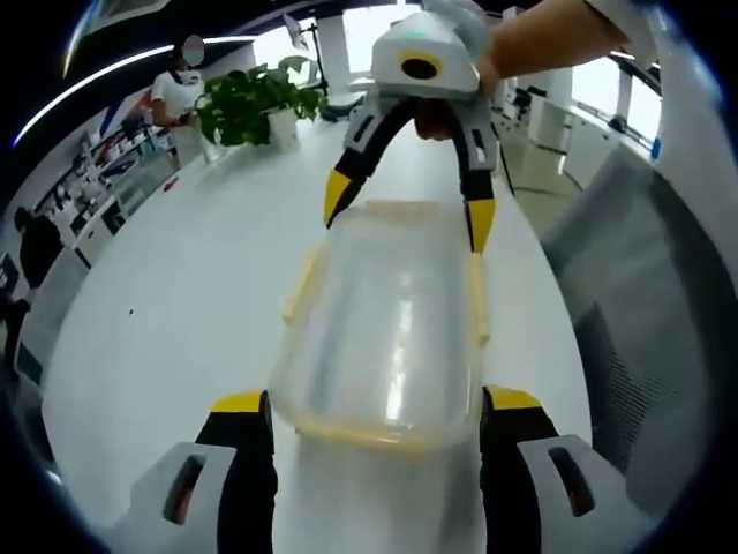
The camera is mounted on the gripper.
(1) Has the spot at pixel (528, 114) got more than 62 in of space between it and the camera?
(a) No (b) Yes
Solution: b
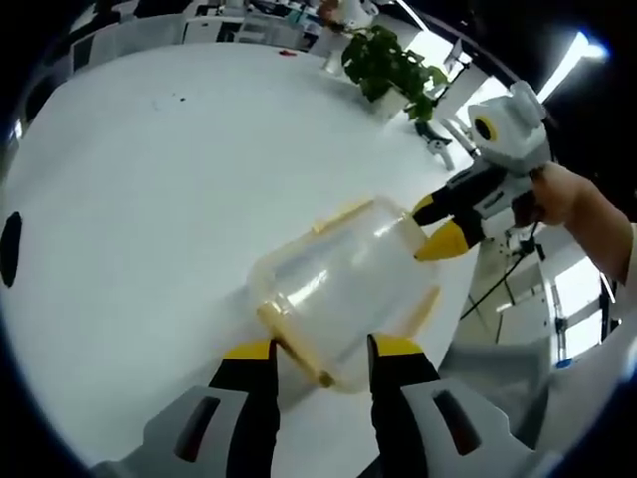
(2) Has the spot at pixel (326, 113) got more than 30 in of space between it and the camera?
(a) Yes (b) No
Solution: b
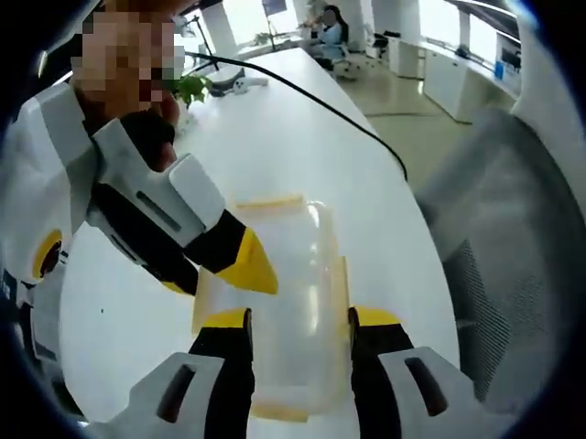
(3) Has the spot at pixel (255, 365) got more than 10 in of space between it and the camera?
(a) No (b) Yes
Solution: a
